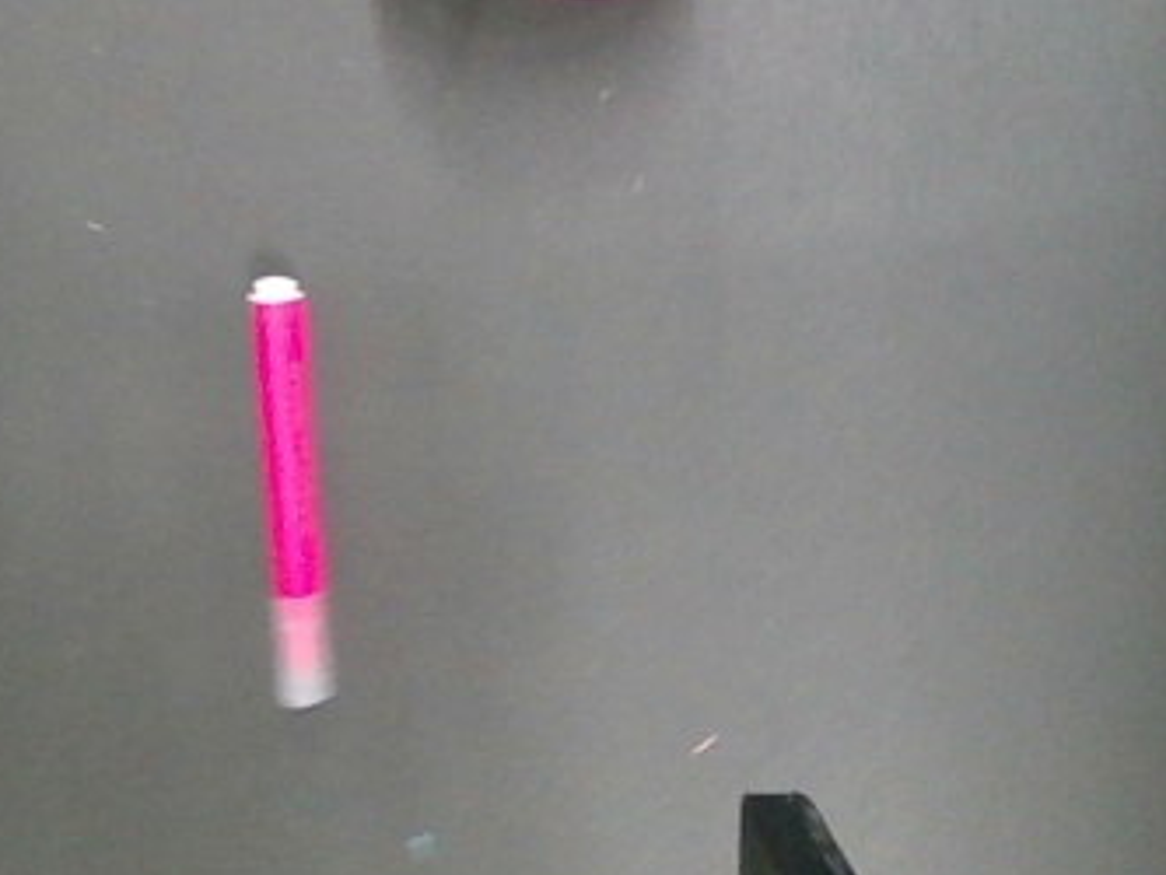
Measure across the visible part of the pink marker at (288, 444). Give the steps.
Real size ~ 13.6 cm
Edge pixels: (278, 277), (306, 706)
Size in the image = sqrt((306 - 278)**2 + (706 - 277)**2) = 430 px
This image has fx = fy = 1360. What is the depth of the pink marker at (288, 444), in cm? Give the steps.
Distance from the camera = focal length * real size / size in the image = 1360 * 13.6 / 430 = 43.0 cm
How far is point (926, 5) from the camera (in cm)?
37.6
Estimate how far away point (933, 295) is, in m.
0.389
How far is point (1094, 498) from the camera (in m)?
0.393
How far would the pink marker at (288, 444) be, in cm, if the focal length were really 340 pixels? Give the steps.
Distance from the camera = focal length * real size / size in the image = 340 * 13.6 / 430 = 10.8 cm
